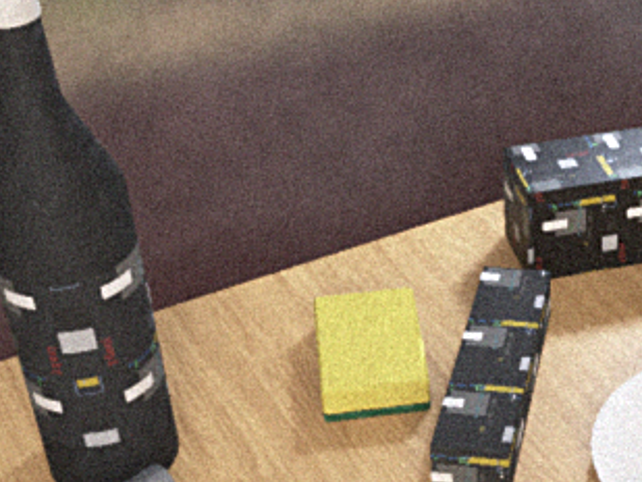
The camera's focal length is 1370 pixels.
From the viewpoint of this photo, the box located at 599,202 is 36.6 inches away.
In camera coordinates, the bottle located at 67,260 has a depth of 28.8 inches.
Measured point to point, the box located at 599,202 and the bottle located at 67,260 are 14.9 inches apart.
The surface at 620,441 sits 31.2 inches from the camera.
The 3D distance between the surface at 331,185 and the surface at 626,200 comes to 14.3 inches.
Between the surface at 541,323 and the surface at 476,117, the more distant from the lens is the surface at 476,117.
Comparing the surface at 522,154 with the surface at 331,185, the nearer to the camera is the surface at 522,154.
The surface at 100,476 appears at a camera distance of 31.9 inches.
